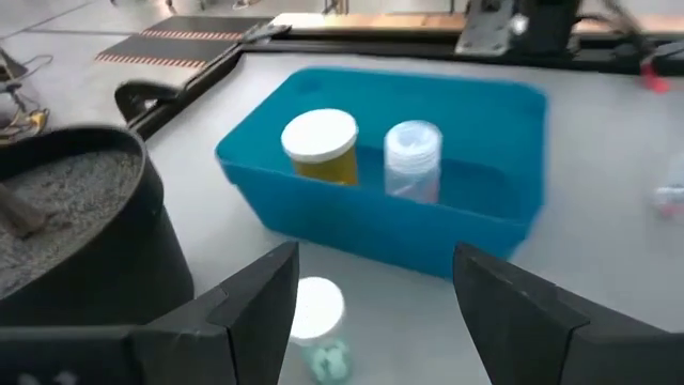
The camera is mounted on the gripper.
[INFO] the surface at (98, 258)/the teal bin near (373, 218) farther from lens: teal bin near (373, 218)
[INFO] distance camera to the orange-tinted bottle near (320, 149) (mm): 200
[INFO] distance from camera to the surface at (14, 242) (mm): 147
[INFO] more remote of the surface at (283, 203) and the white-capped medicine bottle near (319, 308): surface at (283, 203)
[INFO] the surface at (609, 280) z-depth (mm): 192
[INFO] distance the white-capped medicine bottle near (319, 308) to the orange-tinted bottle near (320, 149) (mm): 96
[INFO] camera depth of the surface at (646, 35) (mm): 343
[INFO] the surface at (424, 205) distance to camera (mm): 163
